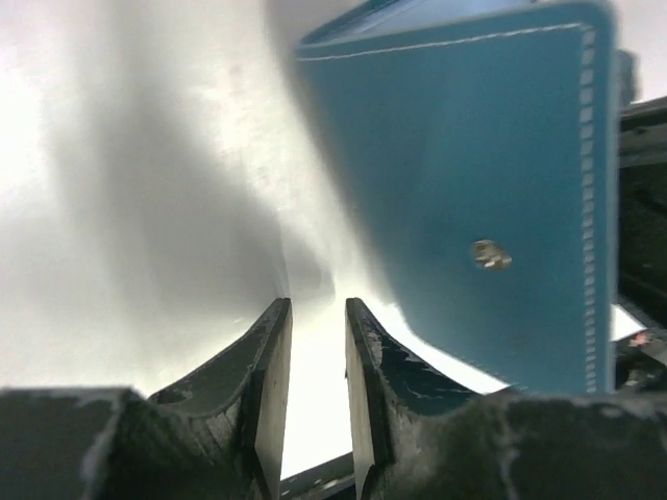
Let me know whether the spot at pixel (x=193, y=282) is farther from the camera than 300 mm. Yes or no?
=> no
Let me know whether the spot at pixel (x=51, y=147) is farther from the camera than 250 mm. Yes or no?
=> no
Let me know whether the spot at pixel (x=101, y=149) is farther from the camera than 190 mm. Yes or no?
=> no
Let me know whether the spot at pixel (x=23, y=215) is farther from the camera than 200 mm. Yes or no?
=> no
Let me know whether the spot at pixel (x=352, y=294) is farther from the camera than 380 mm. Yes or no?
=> no
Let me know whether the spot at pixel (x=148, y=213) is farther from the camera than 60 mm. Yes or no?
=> yes
